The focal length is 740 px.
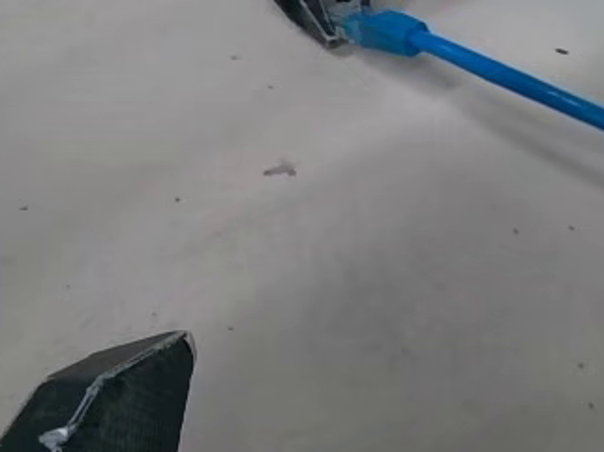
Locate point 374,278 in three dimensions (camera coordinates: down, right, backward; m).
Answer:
(0.011, 0.016, -0.158)

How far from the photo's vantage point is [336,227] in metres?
0.170

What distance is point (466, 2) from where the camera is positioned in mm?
218

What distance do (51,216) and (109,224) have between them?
0.016m

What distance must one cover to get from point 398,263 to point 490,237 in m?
0.021

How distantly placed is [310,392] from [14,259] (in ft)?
0.278

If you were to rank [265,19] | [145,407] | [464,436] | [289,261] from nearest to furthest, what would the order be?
1. [145,407]
2. [464,436]
3. [289,261]
4. [265,19]

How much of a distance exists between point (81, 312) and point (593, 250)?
0.112 metres

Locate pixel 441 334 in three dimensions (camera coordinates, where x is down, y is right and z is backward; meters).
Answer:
(0.022, 0.028, -0.144)

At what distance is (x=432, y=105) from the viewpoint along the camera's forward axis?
0.624 ft

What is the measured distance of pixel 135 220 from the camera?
18.5 centimetres

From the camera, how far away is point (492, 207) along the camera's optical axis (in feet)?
0.536

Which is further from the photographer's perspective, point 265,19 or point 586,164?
point 265,19

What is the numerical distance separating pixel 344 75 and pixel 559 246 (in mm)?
82

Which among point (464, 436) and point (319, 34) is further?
point (319, 34)

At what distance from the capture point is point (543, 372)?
13.3 cm

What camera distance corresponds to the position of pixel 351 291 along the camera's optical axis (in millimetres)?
156

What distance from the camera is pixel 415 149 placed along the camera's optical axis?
0.181 m

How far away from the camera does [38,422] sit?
2.84 inches

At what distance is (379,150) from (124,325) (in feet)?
0.239

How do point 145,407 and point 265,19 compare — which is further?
point 265,19

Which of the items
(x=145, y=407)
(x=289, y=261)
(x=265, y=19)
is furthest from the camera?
(x=265, y=19)

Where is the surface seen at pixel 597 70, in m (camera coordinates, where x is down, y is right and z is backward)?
(-0.041, 0.078, -0.189)
